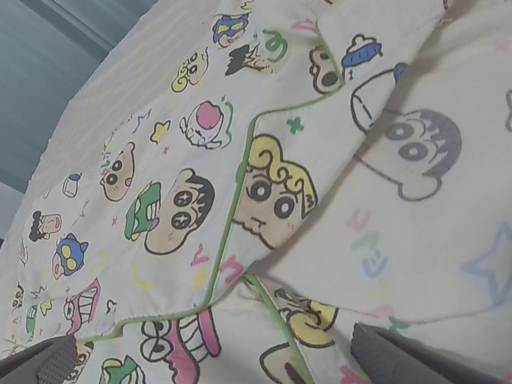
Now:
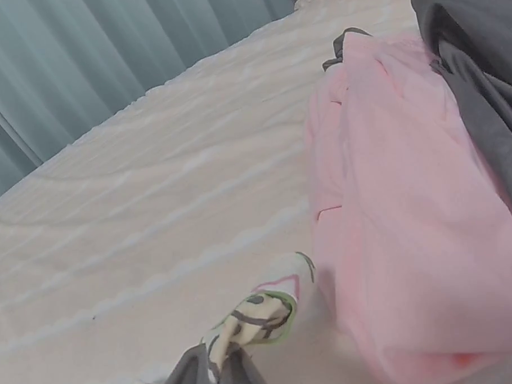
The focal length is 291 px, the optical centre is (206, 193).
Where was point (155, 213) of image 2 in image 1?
out of view
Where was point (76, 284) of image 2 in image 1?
[184, 22]
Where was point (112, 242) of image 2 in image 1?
out of view
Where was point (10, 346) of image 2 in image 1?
[140, 76]
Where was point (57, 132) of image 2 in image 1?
[120, 15]
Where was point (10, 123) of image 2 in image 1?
[79, 19]
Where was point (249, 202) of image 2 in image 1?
out of view
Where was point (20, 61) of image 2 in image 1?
out of view
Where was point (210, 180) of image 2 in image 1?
out of view
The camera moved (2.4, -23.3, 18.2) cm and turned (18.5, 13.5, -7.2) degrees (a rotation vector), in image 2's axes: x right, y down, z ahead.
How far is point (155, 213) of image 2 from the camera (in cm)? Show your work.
Same point in image 1: out of view, so can't triangulate
Depth ≈ 31.6 cm
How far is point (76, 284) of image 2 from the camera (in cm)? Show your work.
Same point in image 1: (184, 22)
Lens distortion: too large to triangulate
Depth ≈ 29.3 cm
